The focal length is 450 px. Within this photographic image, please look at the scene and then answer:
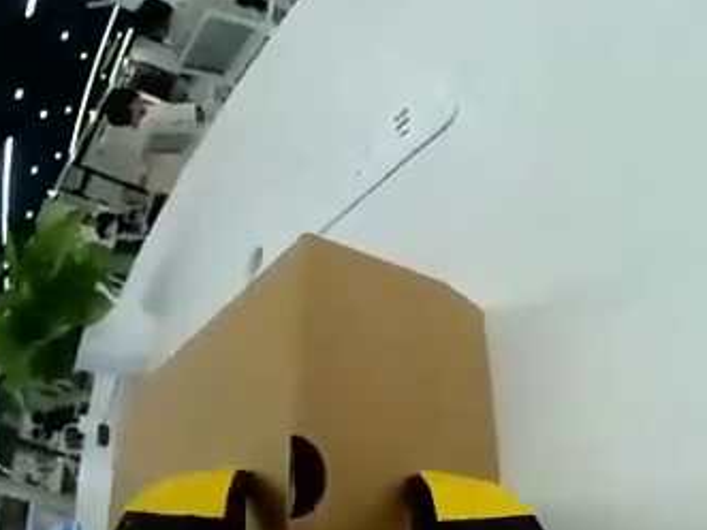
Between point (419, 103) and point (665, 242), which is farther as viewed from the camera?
point (419, 103)

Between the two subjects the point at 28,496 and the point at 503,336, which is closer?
the point at 503,336

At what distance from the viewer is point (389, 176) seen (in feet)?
0.944

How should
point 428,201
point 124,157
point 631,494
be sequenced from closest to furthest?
point 631,494 → point 428,201 → point 124,157

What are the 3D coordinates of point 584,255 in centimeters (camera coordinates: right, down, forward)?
(8.9, -0.4, 15.7)

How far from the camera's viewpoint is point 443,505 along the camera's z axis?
3.70 inches

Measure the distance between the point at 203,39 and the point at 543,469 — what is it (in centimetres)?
255.1

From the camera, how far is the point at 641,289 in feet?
0.436

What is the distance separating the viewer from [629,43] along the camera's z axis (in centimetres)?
15.8

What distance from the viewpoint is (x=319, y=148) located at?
15.59 inches

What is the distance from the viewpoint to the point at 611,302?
14.1cm

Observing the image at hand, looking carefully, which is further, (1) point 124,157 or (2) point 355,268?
(1) point 124,157

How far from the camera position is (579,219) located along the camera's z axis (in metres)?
0.163

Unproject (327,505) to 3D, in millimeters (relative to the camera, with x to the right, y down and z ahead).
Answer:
(-5, 59, 98)

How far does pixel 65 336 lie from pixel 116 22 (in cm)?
569.7

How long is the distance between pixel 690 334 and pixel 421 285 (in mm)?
97

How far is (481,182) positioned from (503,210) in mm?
24

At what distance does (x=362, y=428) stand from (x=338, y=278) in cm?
4.5

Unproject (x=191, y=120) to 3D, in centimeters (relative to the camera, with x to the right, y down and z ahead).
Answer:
(-97.7, -89.2, 251.9)

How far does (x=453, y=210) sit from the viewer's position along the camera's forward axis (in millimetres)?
228

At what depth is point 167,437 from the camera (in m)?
0.177

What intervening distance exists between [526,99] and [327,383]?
0.572ft

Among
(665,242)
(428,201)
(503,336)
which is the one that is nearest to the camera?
(665,242)
